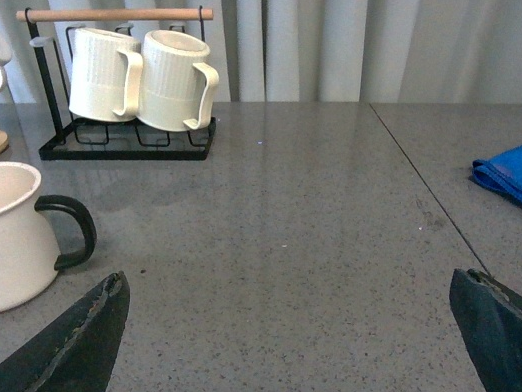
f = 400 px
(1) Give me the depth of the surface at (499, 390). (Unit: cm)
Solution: I'd estimate 8.6 cm.
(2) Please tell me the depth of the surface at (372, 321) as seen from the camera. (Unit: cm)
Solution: 28.7 cm or so.
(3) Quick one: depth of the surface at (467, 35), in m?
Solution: Depth: 0.692 m.
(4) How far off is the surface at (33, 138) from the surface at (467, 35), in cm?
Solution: They're about 72.8 cm apart.
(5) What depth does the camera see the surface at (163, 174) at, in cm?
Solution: It's roughly 47.3 cm from the lens.
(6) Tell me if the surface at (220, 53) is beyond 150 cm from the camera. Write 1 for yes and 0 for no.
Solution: 0
